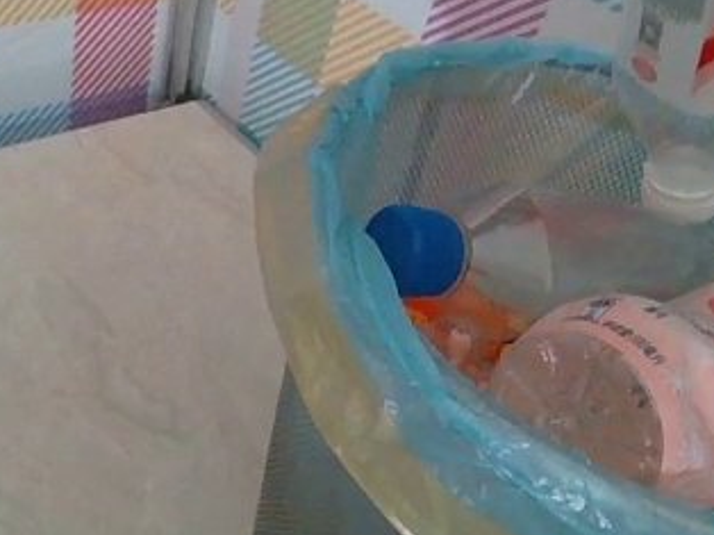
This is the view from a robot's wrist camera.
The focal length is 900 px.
Query: Need depth of the pink bottle seen at (x=685, y=383) from the camera. Report lengths in m.
Result: 0.239
Query: At what distance from the camera does the bin seen at (x=333, y=303) appear? Report lengths in m.
Result: 0.249
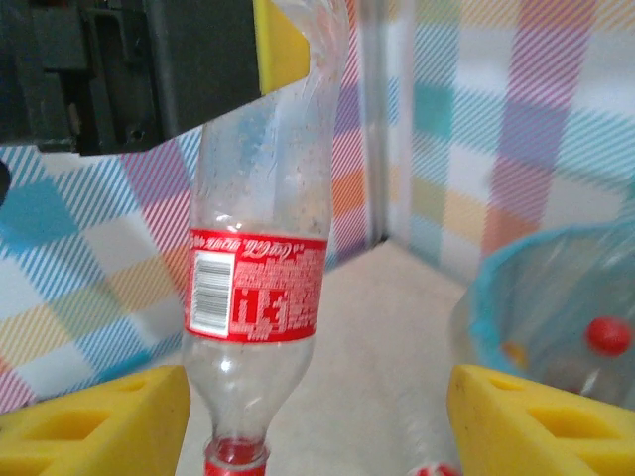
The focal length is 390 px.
Query: Need depth of the hanging bottle seen at (x=258, y=289) from the camera. Report lengths in m.
Result: 0.156
Query: At what distance from the camera does point (x=607, y=215) appear? Report lengths in m.
Result: 0.492
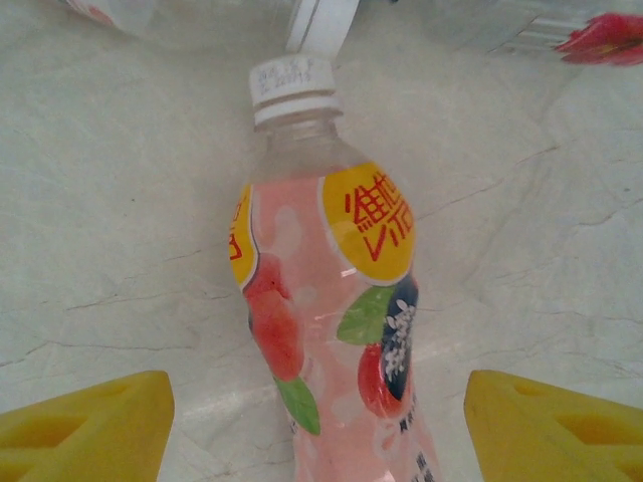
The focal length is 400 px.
Query: Need depth of the pink bottle seen at (x=332, y=331) from the camera. Report lengths in m.
Result: 0.125
Query: At what distance from the camera does the white cap seen at (x=291, y=85) appear? Report lengths in m.
Result: 0.129
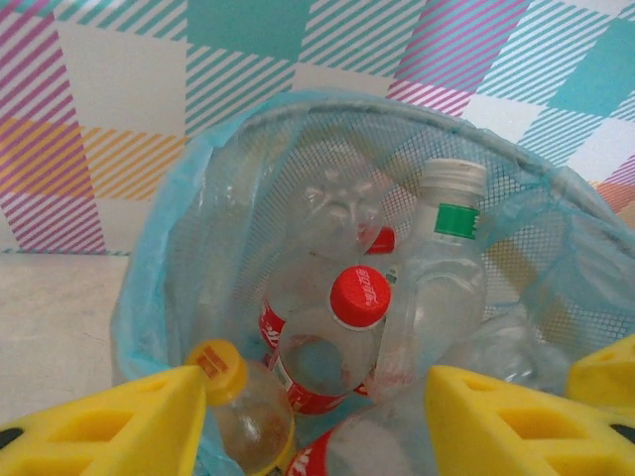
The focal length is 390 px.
Query: Need depth of the yellow-capped bottle seen at (x=238, y=397) from the camera. Report lengths in m.
Result: 0.196
Query: At what distance from the camera does the red-capped bottle seen at (x=343, y=327) appear? Report lengths in m.
Result: 0.211
